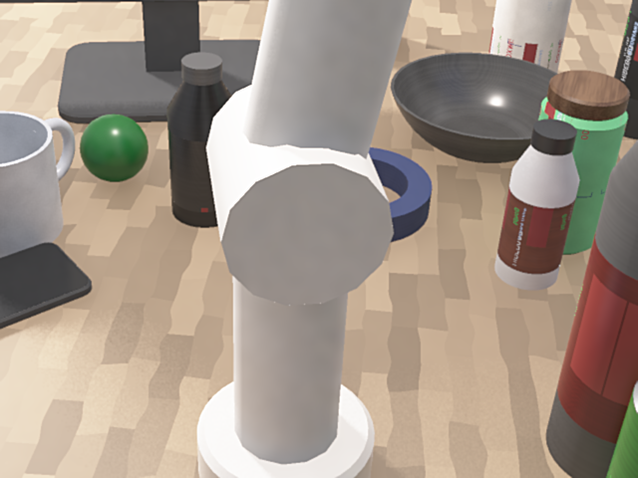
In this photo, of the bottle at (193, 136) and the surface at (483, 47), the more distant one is the surface at (483, 47).
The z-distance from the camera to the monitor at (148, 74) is 978 mm.
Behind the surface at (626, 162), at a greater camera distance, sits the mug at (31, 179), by 219 mm.
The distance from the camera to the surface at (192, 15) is 955 mm.
